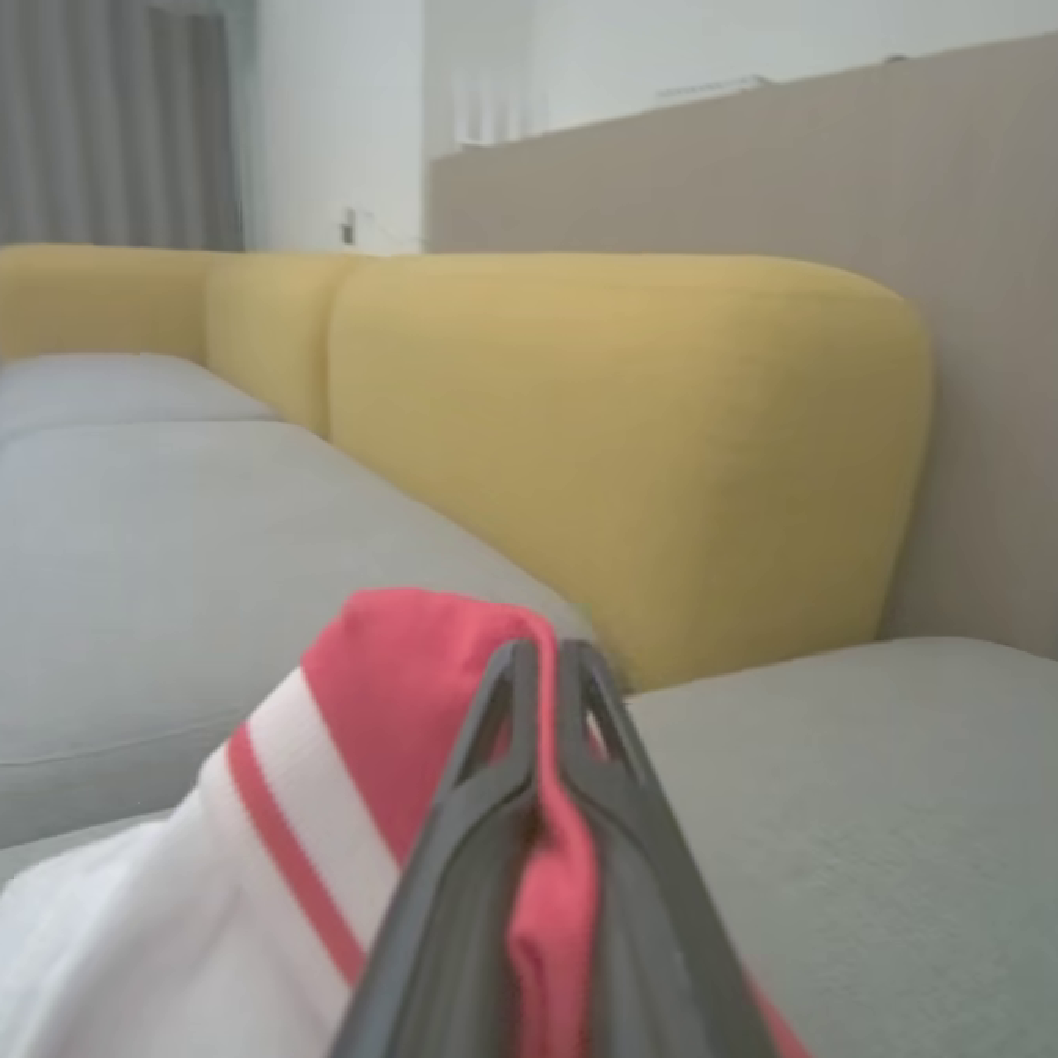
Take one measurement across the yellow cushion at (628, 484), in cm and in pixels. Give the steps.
Real size ~ 44.0 cm
Edges: (627, 677), (631, 256)
Size in pixels = sqrt((631 - 627)**2 + (677 - 256)**2) = 421 px
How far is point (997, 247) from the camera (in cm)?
73.1
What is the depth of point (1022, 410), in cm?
73.6
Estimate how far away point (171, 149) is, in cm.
307.4
